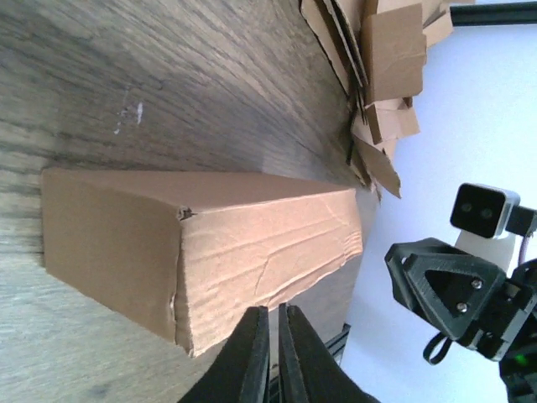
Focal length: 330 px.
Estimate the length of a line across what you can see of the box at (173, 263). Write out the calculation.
Real size: about 16.7 cm
Opposite edges: (45, 261), (338, 267)
Size in pixels = sqrt((338 - 45)^2 + (267 - 261)^2) = 293 px
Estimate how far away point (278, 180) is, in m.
0.243
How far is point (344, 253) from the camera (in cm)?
23.4
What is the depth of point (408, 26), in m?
0.323
